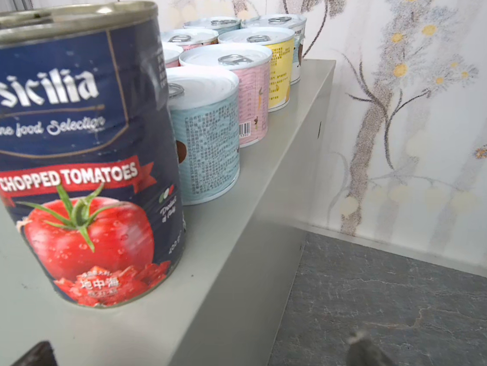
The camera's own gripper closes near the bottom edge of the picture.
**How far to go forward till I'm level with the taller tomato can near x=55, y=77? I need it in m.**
0.024 meters

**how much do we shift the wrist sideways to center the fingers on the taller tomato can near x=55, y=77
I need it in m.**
Left 0.039 meters

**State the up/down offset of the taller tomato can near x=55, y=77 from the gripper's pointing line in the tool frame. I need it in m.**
Up 0.077 meters

